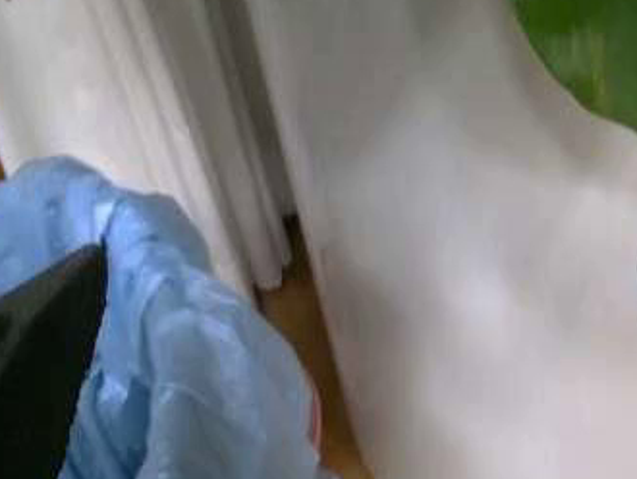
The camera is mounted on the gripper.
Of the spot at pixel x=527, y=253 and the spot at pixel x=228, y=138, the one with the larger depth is the spot at pixel x=228, y=138.
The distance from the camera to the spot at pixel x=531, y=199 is 399 mm.
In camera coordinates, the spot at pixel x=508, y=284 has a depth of 438 mm.
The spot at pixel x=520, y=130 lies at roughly 377 mm from the camera.
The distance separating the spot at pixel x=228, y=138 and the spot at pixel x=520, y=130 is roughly 412 mm.
